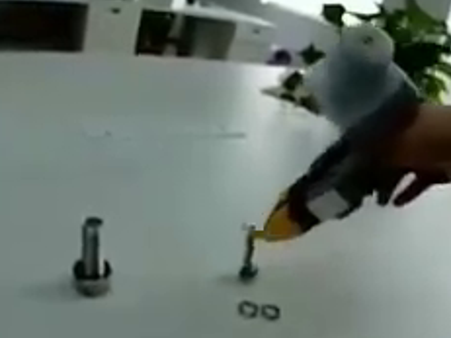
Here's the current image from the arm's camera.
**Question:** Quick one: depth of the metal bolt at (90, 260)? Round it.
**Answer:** About 13 inches.

